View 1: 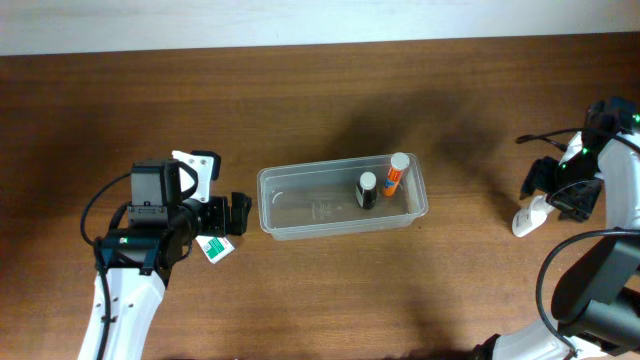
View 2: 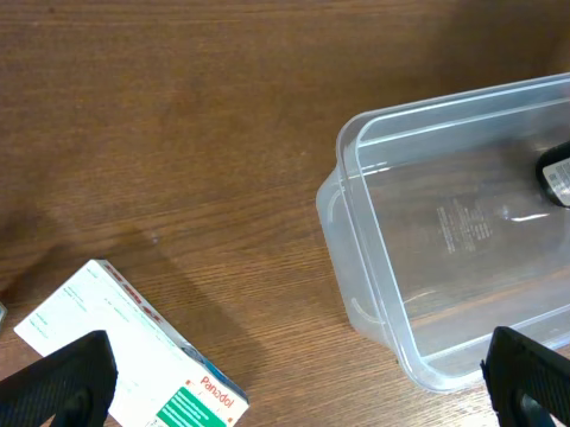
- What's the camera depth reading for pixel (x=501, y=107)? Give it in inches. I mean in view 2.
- ~8.7 inches.
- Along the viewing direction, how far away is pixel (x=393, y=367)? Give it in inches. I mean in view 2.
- ~10.2 inches.
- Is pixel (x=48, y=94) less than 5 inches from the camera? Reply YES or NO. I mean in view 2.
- NO.
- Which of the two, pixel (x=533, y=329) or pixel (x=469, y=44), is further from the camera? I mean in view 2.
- Pixel (x=469, y=44).
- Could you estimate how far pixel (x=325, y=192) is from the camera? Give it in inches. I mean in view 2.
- ~10.5 inches.
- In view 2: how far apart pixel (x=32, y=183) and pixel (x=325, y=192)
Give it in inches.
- ~7.3 inches.
